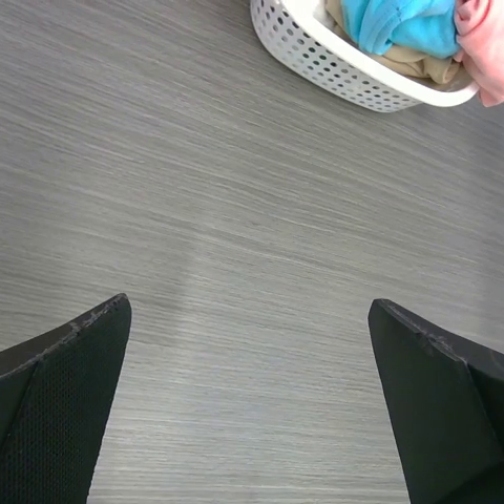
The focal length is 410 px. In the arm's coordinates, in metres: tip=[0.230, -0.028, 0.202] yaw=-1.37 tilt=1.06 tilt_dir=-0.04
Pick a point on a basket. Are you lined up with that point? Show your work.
Basket: pixel (345, 65)
Going straight down, the gripper lands at: (158, 307)
Offset right in the image ≈ 0.133 m
Offset up in the image ≈ 0.196 m
Image right, in the arm's axes = (cos(yaw), sin(yaw)) = (cos(-1.37), sin(-1.37)) = (0.199, -0.980)
Image up, in the arm's axes = (-sin(yaw), cos(yaw)) = (0.980, 0.199)
Move = offset right × image right + offset up × image up = 0.133 × (0.199, -0.980) + 0.196 × (0.980, 0.199) = (0.219, -0.091) m
New position = tip + move = (0.230, -0.028) + (0.219, -0.091) = (0.449, -0.119) m
Length of the move = √(0.219² + (-0.091)²) = 0.237 m
Lined up (within 0.02 m)? 0.237 ≥ 0.02, so no
